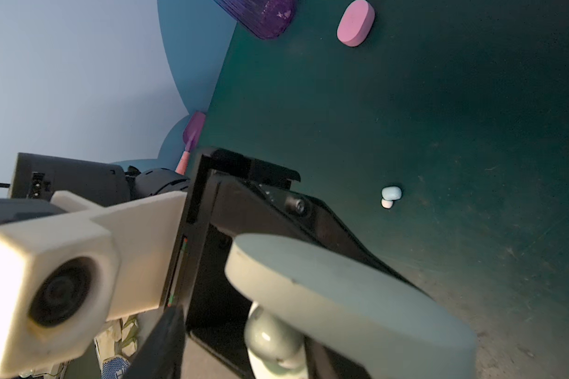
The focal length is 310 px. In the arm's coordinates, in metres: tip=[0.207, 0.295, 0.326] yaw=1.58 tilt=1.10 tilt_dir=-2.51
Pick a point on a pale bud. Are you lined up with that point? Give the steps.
Pale bud: pixel (272, 335)
Where the gripper would land if lowered straight down: (251, 323)
Gap right in the picture ≈ 0.007 m
Gap up in the picture ≈ -0.003 m
Picture right, in the arm's axes = (cos(yaw), sin(yaw)) = (cos(1.58), sin(1.58)) = (-0.009, 1.000)
Picture up, in the arm's axes = (-sin(yaw), cos(yaw)) = (-1.000, -0.009)
Move = gap right × picture right + gap up × picture up = 0.007 × (-0.009, 1.000) + (-0.003) × (-1.000, -0.009) = (0.003, 0.007) m
New position = tip + move = (0.207, 0.295) + (0.003, 0.007) = (0.210, 0.302) m
Length of the move = √(0.003² + 0.007²) = 0.008 m
Lined up (within 0.02 m)? 0.008 < 0.02, so yes
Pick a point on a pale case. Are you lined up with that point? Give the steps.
Pale case: pixel (349, 305)
Where the gripper would land if lowered straight down: (251, 323)
Gap right in the picture ≈ 0.042 m
Gap up in the picture ≈ 0.008 m
Picture right, in the arm's axes = (cos(yaw), sin(yaw)) = (cos(1.58), sin(1.58)) = (-0.009, 1.000)
Picture up, in the arm's axes = (-sin(yaw), cos(yaw)) = (-1.000, -0.009)
Move = gap right × picture right + gap up × picture up = 0.042 × (-0.009, 1.000) + 0.008 × (-1.000, -0.009) = (-0.008, 0.042) m
New position = tip + move = (0.207, 0.295) + (-0.008, 0.042) = (0.199, 0.337) m
Length of the move = √((-0.008)² + 0.042²) = 0.043 m
Lined up (within 0.02 m)? 0.043 ≥ 0.02, so no
